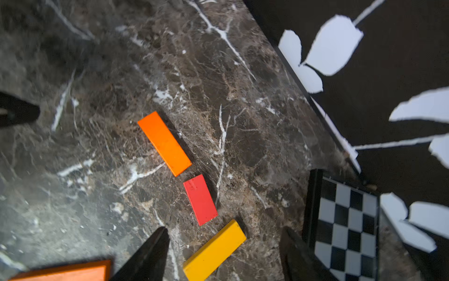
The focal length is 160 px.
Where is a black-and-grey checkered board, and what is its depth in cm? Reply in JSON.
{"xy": [345, 244], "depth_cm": 26.3}
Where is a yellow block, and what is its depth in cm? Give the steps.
Location: (209, 256)
Endpoints: (206, 243), (222, 262)
Apparent size = √((222 - 206)² + (262 - 243)²) = 25 px
Real size ≈ 3.3 cm
Distance = focal length · real size / apparent size = 160 · 3.3 / 25 = 21.1 cm
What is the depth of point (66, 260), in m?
0.185
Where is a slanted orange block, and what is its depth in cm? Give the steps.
Location: (152, 124)
Endpoints: (146, 116), (184, 170)
Apparent size = √((184 - 146)² + (170 - 116)²) = 66 px
Real size ≈ 8.9 cm
Distance = focal length · real size / apparent size = 160 · 8.9 / 66 = 21.6 cm
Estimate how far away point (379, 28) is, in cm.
22.7
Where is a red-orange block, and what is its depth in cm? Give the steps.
Location: (197, 190)
Endpoints: (191, 203), (210, 196)
Apparent size = √((210 - 191)² + (203 - 196)²) = 20 px
Real size ≈ 2.9 cm
Distance = focal length · real size / apparent size = 160 · 2.9 / 20 = 23.2 cm
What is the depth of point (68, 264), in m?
0.185
